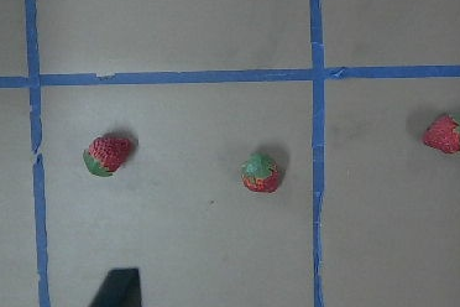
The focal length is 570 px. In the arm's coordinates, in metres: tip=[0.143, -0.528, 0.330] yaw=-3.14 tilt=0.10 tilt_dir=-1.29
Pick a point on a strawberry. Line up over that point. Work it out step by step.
Strawberry: at (447, 135)
Spot straight below the gripper: (298, 137)
Gap right in the picture ≈ 0.117 m
Gap up in the picture ≈ 0.003 m
Picture right, in the arm's axes = (cos(yaw), sin(yaw)) = (cos(-3.14), sin(-3.14)) = (-1.000, -0.002)
Picture up, in the arm's axes = (-sin(yaw), cos(yaw)) = (0.002, -1.000)
Move = gap right × picture right + gap up × picture up = 0.117 × (-1.000, -0.002) + 0.003 × (0.002, -1.000) = (-0.117, -0.003) m
Target = tip + move = (0.143, -0.528) + (-0.117, -0.003) = (0.026, -0.531) m
Distance to move = √((-0.117)² + (-0.003)²) = 0.117 m
Already lined up (within 0.02 m)? 0.117 ≥ 0.02, so no
